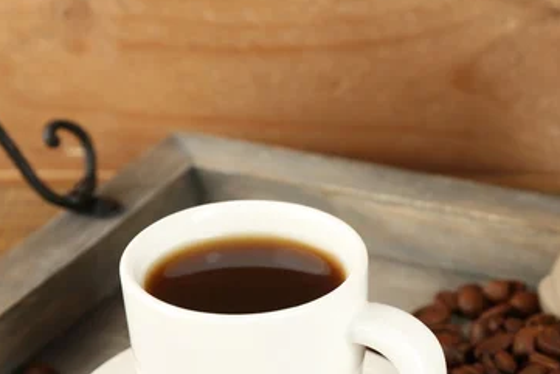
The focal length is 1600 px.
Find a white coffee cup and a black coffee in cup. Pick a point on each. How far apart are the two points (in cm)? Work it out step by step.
White coffee cup: pixel (272, 362), depth ≈ 41.7 cm
Black coffee in cup: pixel (244, 275), depth ≈ 44.3 cm
Difference in the image plane ≈ 2.5 cm
Depth difference = 44.3 − 41.7 = 2.6 cm
Total distance = √(difference in the image plane² + depth difference²) = √(2.5² + 2.6²) = 3.6 cm
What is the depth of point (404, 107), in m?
0.66
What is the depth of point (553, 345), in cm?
52.1
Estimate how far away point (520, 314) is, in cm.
55.5
